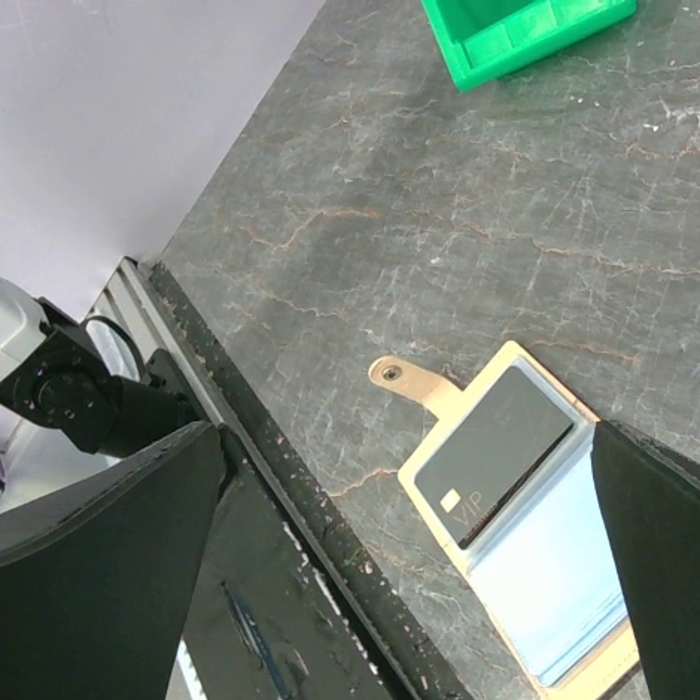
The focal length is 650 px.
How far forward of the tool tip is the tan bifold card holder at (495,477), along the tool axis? Looking down the gripper's axis, the fingertips are behind the tan bifold card holder at (495,477) by 78mm.
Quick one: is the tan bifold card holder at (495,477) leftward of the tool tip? No.
